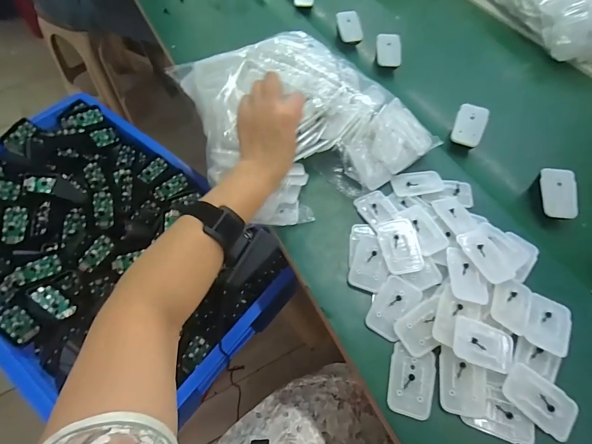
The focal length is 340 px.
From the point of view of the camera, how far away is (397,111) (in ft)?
1.59

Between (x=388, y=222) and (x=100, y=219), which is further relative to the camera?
(x=100, y=219)

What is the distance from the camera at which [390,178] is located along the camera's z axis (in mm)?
487

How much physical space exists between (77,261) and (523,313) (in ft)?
2.04

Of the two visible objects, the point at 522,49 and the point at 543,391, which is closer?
the point at 543,391

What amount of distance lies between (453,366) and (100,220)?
0.57 m

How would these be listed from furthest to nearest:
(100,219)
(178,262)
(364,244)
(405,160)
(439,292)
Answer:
(100,219) > (405,160) > (364,244) > (439,292) > (178,262)

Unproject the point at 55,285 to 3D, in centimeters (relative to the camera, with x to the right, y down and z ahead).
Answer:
(-36.7, 9.7, 51.7)

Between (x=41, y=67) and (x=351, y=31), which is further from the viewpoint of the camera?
(x=41, y=67)

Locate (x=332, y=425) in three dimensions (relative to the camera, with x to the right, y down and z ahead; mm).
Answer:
(48, 265, 441)

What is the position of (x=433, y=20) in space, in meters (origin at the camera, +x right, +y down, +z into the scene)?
(0.341, -0.501, 0.842)

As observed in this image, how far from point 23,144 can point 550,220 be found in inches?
34.79

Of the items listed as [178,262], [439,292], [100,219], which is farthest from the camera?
[100,219]

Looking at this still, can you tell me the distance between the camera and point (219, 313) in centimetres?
54.7

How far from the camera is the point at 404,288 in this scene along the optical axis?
398 millimetres

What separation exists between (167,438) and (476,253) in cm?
36.9

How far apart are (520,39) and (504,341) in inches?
26.78

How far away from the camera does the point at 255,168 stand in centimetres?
37.7

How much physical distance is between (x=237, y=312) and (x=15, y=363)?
0.31 m

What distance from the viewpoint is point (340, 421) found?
0.45 m

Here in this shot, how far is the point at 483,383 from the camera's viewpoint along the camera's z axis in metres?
0.35

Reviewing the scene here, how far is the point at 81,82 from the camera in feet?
4.64

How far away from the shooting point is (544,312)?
387mm
